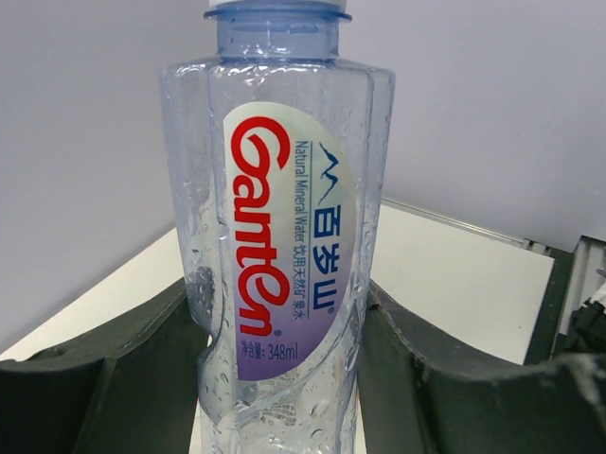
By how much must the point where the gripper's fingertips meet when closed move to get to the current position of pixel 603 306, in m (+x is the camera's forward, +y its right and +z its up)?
(0.331, 0.360, -0.075)

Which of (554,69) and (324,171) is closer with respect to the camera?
(324,171)

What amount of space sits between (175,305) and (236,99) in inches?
2.25

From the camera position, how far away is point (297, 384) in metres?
0.10

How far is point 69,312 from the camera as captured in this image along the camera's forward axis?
713mm

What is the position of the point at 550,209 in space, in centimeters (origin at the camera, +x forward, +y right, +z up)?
(79.4, 47.7, 3.4)

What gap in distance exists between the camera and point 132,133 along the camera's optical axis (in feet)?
2.42

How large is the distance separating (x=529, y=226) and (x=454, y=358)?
2.880ft

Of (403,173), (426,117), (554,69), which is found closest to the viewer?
(554,69)

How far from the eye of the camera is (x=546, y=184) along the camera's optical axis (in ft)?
2.54

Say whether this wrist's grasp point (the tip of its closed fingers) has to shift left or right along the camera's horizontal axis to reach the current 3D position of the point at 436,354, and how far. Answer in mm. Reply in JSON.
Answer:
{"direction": "right", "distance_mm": 32}

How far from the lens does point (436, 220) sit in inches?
35.14

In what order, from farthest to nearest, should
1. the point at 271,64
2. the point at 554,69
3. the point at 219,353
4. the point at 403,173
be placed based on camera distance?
1. the point at 403,173
2. the point at 554,69
3. the point at 219,353
4. the point at 271,64

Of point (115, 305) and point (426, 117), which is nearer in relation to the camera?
point (115, 305)

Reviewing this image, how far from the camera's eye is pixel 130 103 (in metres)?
0.71

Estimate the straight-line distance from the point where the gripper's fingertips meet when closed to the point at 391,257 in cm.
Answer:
66.4

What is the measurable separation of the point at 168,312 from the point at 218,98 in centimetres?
5.3

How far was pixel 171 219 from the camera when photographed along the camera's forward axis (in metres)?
0.89

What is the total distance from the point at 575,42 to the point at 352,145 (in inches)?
29.05

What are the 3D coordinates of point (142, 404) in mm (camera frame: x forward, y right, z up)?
(81, -32, -36)

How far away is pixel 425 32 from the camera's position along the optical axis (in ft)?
2.46

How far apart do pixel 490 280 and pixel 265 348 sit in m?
0.73

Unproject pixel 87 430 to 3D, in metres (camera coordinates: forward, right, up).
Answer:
(0.061, -0.033, -0.031)

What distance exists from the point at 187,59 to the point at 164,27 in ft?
0.24

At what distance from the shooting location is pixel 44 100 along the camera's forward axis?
59.2 cm

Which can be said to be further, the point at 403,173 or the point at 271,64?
the point at 403,173

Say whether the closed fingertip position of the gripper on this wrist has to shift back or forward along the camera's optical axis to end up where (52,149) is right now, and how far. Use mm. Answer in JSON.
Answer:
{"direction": "forward", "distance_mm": 477}
